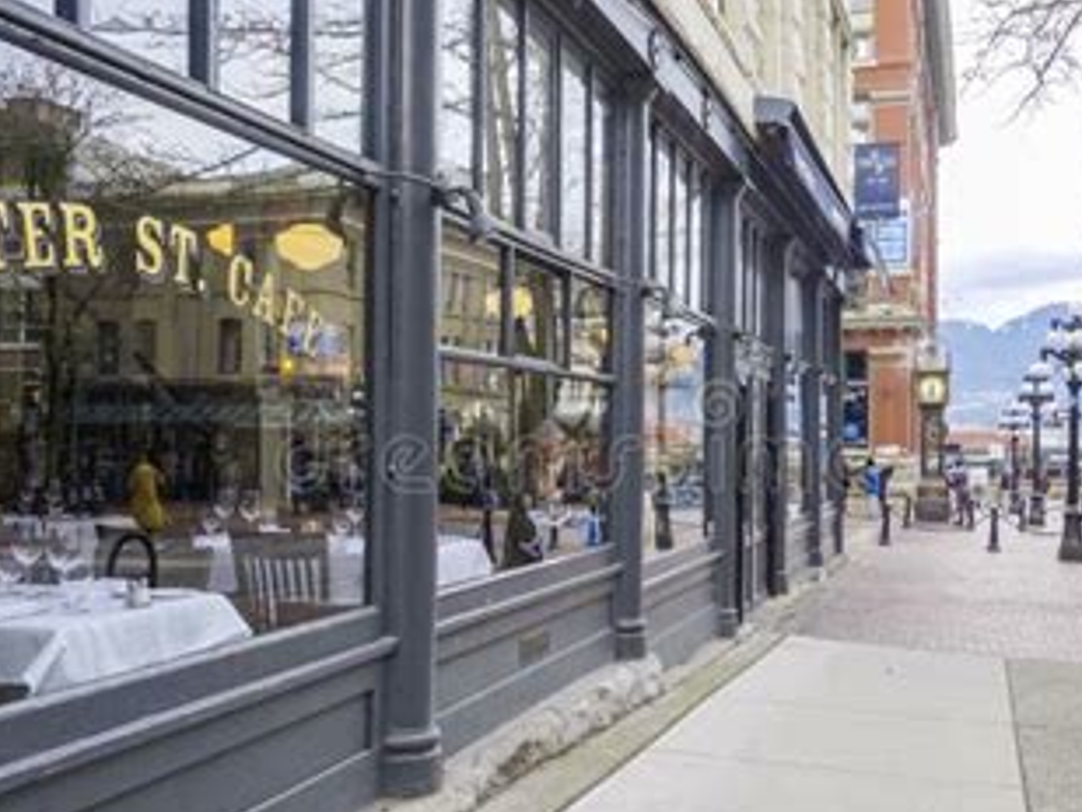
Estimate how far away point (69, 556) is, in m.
5.865
